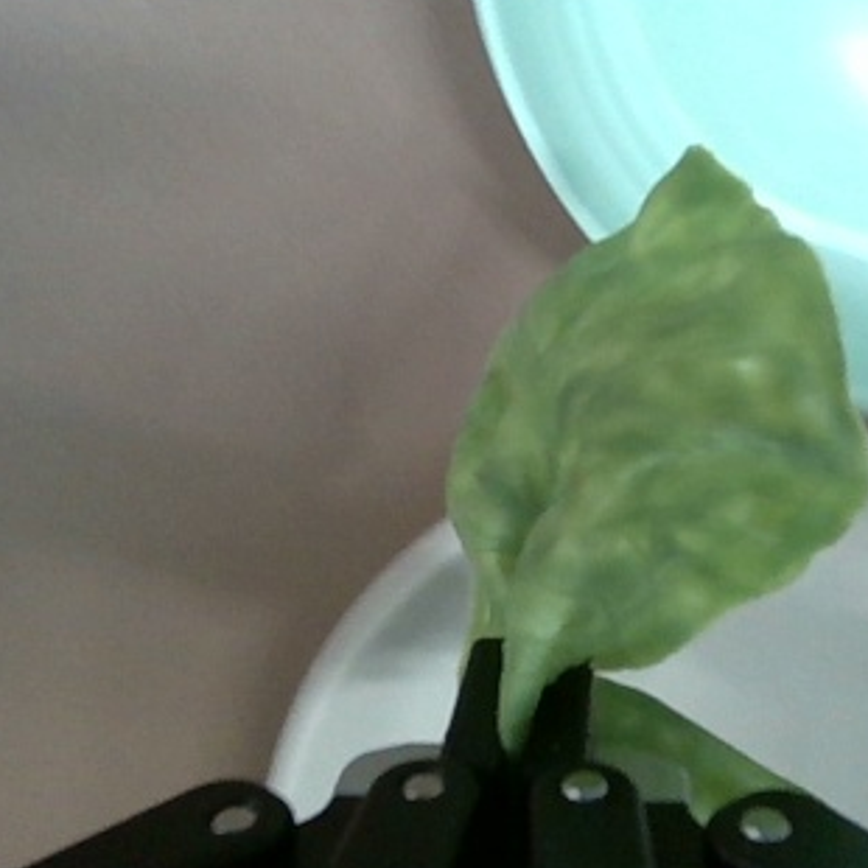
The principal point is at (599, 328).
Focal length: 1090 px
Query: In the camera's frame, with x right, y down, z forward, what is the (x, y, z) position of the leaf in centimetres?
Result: (0.8, 1.4, 13.4)
